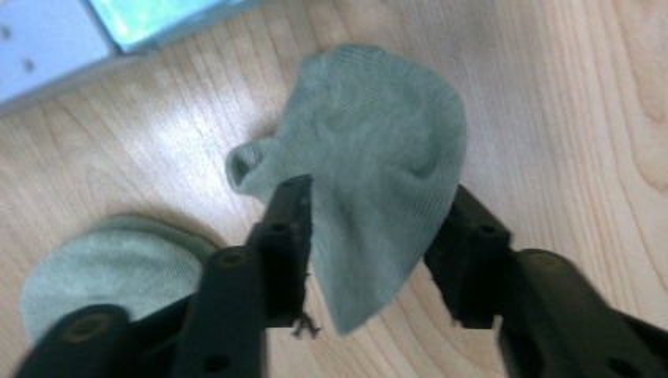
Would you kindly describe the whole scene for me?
Two black gripper fingers reach in from the bottom of the view, with a piece of grey-green ribbed fabric between them. A similar folded or bunched piece lies at the lower left, partly hidden by the gripper. Part of a pale blue and turquoise object shows at the top left, and everything is set against a light wood-grain surface.
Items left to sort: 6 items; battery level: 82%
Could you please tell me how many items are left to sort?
6 items
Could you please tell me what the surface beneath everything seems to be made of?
It seems to be made of wood, or a material with a wood-grain finish.
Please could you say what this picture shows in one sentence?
It shows a black gripper at a piece of grey-green knitted fabric, with a similar piece nearby on a light wood-grain surface.
Depth to the wooden table near (x=567, y=101), please.
141 mm
